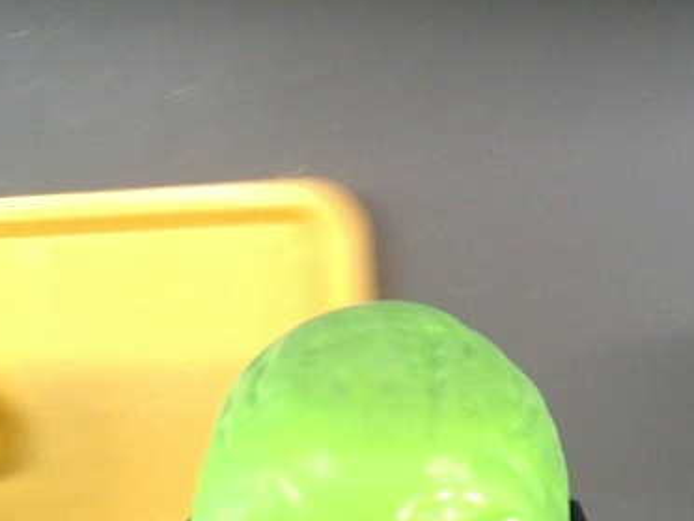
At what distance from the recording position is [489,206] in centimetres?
43.3

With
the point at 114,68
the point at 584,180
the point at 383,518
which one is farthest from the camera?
the point at 114,68

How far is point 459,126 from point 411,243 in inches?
3.01

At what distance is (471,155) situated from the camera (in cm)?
43.2

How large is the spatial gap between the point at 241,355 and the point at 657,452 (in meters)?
0.268

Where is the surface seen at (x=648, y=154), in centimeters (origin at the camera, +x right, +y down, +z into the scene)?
(18.1, -6.4, 41.9)

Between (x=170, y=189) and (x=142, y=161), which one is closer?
(x=170, y=189)

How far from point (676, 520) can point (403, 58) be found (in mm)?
334

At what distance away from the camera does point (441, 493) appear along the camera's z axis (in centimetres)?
10.7

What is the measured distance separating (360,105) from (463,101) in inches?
2.42

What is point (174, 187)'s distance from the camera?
427 mm

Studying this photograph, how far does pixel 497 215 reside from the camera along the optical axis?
0.433 meters

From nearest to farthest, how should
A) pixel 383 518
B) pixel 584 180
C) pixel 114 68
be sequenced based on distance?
pixel 383 518 → pixel 584 180 → pixel 114 68

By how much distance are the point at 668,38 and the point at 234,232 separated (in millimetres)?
285

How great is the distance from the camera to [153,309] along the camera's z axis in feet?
1.518

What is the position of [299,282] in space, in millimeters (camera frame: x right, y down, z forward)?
(-28, 14, 450)

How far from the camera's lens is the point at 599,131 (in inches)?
16.61

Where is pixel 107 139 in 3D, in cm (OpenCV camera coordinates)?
(-14.4, -7.3, 45.9)

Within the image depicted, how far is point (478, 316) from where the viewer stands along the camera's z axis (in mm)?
439

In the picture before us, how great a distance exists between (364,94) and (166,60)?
121 millimetres

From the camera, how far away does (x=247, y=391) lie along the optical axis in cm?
12.6

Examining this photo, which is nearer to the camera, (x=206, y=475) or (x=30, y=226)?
(x=206, y=475)

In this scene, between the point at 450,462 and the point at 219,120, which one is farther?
the point at 219,120
